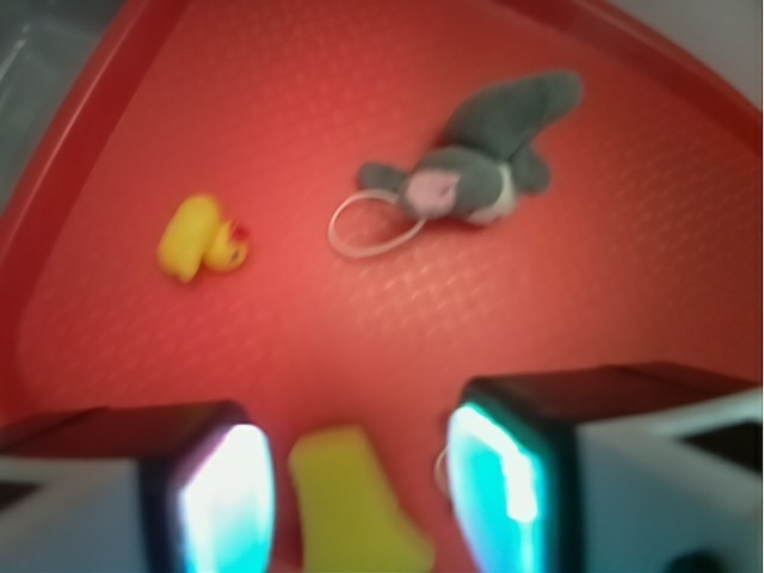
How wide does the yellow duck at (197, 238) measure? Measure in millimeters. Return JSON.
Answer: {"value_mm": 28}
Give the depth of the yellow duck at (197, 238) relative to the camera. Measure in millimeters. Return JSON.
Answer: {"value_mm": 138}
